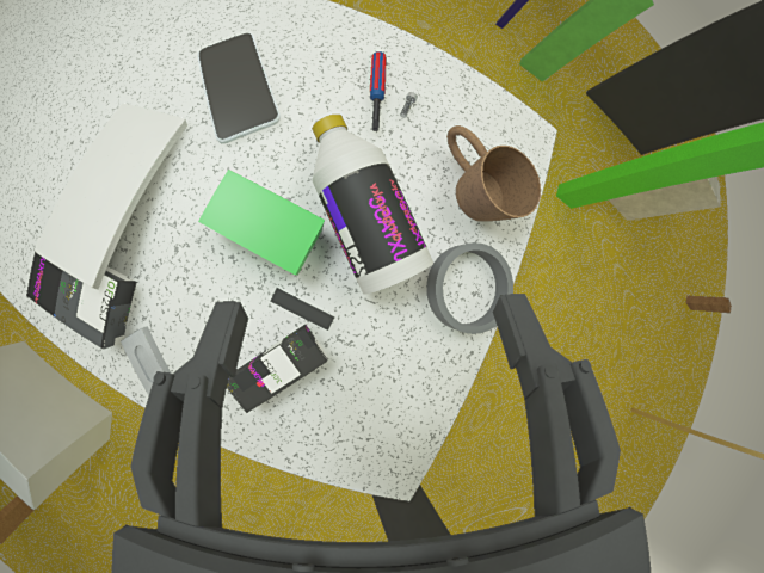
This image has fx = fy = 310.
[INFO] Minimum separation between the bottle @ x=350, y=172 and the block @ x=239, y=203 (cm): 0.5 centimeters
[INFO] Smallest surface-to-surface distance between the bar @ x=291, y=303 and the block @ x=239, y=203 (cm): 1.9 centimeters
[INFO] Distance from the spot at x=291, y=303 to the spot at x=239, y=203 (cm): 10.2 centimeters
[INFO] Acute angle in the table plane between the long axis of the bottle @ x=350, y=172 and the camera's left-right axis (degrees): 65 degrees
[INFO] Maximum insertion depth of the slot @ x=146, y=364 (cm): 0.4 centimeters
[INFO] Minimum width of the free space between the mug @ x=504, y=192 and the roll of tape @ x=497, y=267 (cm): 2.5 centimeters
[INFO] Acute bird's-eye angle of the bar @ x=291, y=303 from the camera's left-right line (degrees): 27 degrees
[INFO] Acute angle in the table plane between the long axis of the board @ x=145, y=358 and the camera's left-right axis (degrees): 64 degrees
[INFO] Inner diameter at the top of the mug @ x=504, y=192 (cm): 6.8 centimeters
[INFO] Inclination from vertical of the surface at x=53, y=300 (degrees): 90 degrees
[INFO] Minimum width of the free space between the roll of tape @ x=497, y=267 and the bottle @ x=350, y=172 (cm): 1.5 centimeters
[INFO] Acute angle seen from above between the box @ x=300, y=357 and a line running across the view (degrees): 33 degrees
